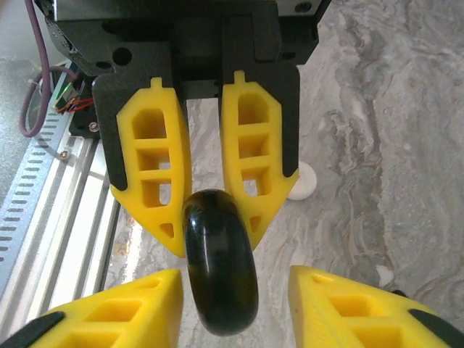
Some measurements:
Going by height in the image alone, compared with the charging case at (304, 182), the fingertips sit lower.
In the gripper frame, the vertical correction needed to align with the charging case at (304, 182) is 77 mm down.
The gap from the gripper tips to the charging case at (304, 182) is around 251 mm.
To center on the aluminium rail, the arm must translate left.
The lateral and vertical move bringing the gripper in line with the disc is 4 mm left and 13 mm up.
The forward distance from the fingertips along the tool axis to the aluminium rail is 207 mm.
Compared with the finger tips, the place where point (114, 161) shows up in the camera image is higher.
